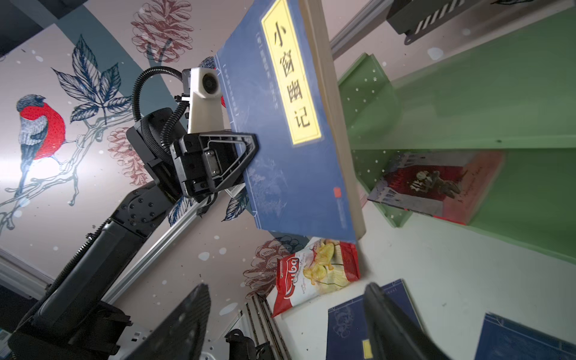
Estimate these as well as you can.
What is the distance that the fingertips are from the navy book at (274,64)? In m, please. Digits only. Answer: 0.151
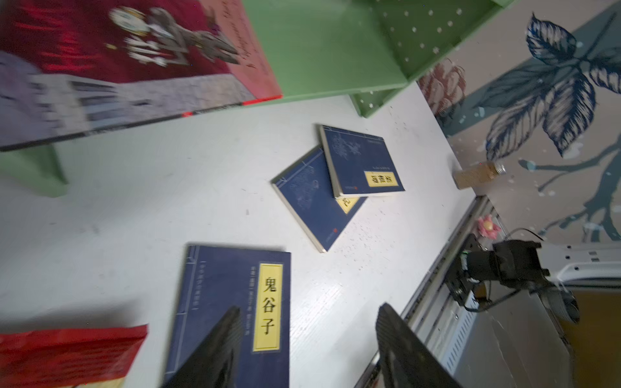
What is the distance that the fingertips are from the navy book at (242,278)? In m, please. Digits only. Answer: 0.203
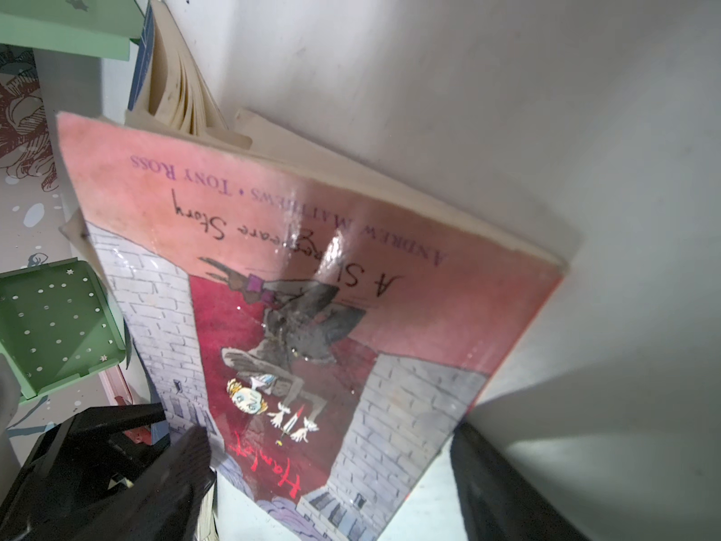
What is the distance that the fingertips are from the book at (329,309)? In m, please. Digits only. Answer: 0.039
